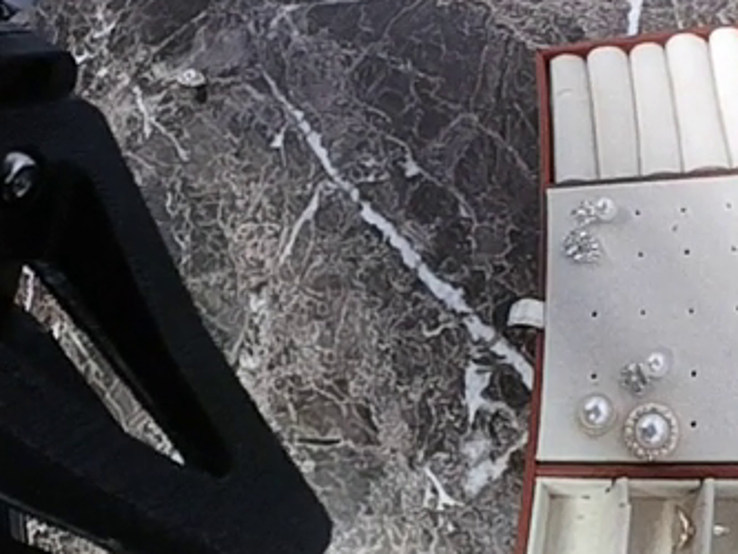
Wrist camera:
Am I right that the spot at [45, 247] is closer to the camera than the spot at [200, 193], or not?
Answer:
Yes
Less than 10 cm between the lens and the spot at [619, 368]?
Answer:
No
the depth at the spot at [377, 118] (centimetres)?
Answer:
32.1 cm
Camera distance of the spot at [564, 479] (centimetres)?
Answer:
20.2 cm
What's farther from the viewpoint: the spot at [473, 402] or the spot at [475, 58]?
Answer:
The spot at [475, 58]
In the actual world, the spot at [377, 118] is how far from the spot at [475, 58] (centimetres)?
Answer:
4.9 cm
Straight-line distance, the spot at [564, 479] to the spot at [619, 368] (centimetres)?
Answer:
3.5 cm
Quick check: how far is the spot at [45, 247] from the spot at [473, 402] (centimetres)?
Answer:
17.1 cm
